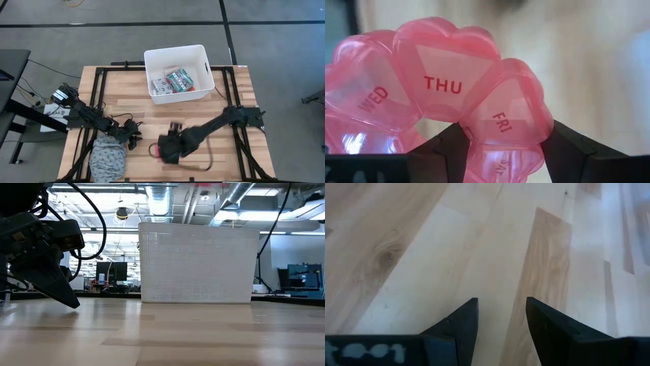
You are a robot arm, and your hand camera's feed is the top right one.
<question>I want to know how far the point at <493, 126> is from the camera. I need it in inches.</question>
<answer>3.4</answer>
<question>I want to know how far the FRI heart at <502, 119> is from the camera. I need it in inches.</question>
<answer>3.3</answer>
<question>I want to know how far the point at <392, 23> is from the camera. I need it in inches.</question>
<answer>10.2</answer>
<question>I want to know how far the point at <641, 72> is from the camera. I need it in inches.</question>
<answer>11.9</answer>
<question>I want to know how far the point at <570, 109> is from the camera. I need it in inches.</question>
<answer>11.4</answer>
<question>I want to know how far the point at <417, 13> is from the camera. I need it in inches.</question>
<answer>10.3</answer>
